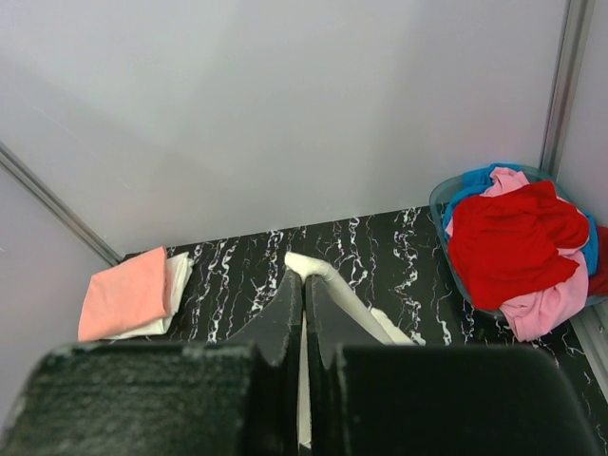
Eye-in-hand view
The range offset of the spot at [163, 106] beyond the spot at [587, 383] is 19.2cm.
The range offset of the spot at [53, 294] beyond the spot at [398, 112] is 21.8cm.
The range offset of the spot at [256, 86] beyond the spot at [567, 240] is 11.1cm.
From the viewpoint of this photo, the spot at [428, 33] is 62.3cm away.
The distance from the spot at [587, 383] to the spot at [53, 294] is 116.0cm.
The Euclidean distance from the spot at [163, 106] to the spot at [256, 86] measures 20.4cm.
